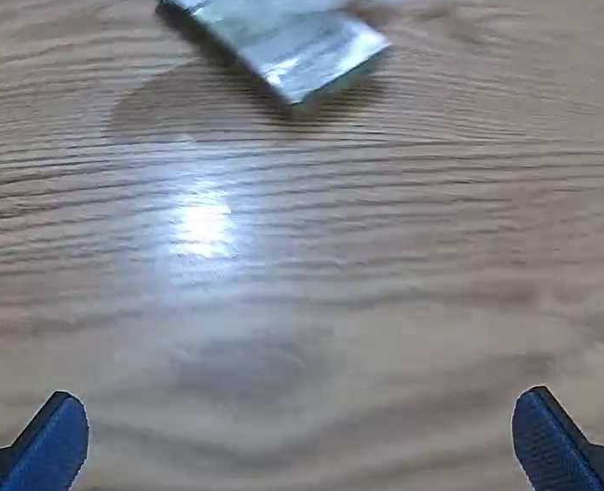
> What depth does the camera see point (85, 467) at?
13.1 cm
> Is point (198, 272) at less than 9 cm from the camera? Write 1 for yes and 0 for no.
0
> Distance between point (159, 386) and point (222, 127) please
10.4 cm
